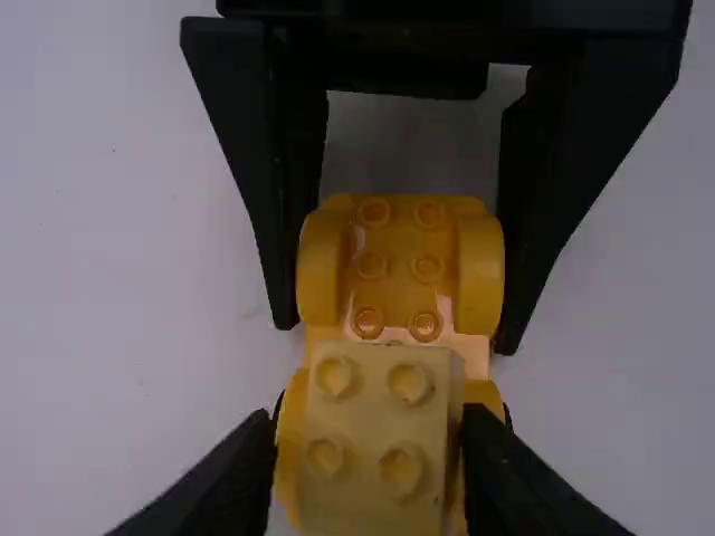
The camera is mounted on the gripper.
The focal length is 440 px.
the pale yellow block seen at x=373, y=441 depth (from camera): 3 inches.
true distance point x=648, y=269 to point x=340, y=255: 4 inches.
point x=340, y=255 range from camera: 4 inches.
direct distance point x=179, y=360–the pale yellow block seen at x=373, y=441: 4 inches.
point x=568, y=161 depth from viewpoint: 4 inches.
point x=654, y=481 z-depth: 5 inches.
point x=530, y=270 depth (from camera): 4 inches.
